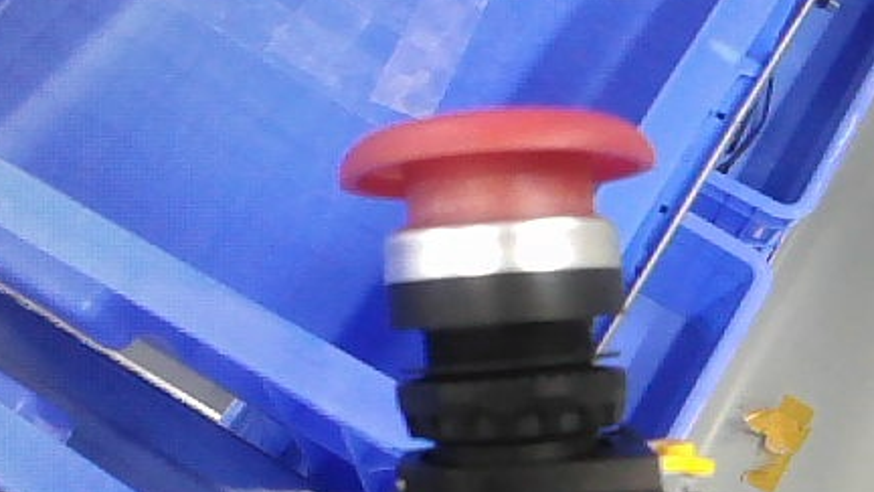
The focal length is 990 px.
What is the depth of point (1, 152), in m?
0.425
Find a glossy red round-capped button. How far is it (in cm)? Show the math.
Pixel: (506, 162)
Edge pixels: (342, 177), (652, 152)
Apparent size = sqrt((652 - 342)^2 + (177 - 152)^2) = 311 px
Physical size ≈ 3.8 cm
Distance from the camera = focal length * physical size / apparent size = 990 * 3.8 / 311 = 12.1 cm
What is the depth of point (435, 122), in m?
0.111
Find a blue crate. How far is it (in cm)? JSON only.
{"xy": [124, 92], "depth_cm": 44.5}
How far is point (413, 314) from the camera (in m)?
0.117
